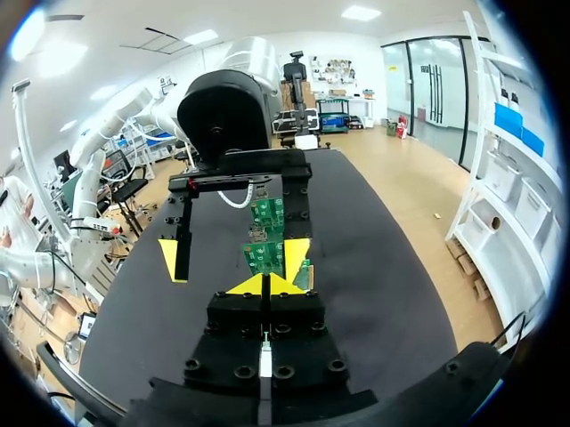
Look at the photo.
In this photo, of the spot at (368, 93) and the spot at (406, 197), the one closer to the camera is the spot at (406, 197).
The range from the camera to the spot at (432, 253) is 97.2cm.
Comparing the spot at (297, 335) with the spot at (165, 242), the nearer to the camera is the spot at (297, 335).
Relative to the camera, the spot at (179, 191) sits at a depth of 16.7cm.
